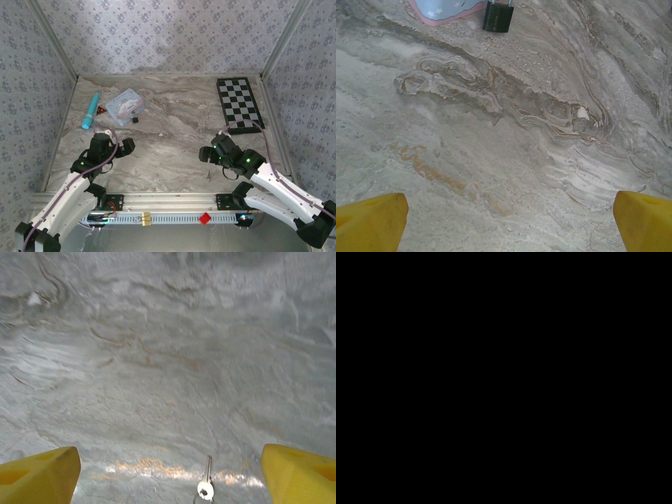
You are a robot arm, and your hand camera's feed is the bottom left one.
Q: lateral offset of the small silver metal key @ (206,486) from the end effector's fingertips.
Right: 36 mm.

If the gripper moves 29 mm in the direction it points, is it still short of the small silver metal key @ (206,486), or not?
Yes.

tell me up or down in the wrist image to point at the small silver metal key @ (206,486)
Down.

